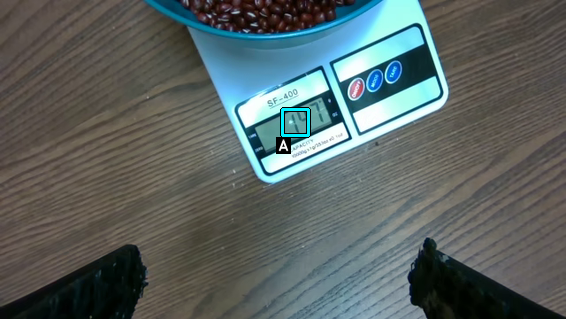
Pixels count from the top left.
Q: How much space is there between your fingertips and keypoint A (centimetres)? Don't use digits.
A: Thirteen centimetres
